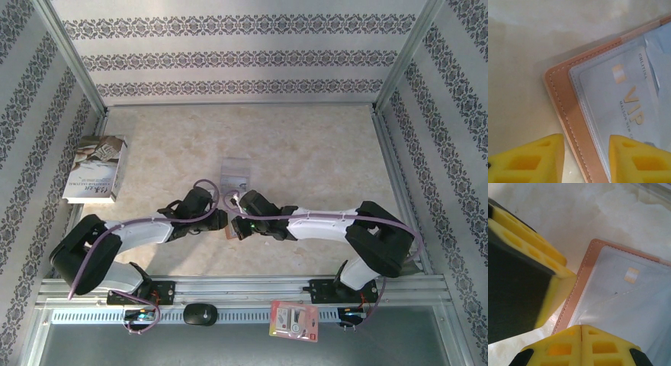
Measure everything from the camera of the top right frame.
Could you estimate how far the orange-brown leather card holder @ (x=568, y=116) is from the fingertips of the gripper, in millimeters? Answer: 22 mm.
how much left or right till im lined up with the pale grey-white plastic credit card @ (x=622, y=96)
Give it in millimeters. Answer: Right by 23 mm.
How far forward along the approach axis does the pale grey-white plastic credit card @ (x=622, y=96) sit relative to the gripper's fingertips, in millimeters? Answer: 37 mm.
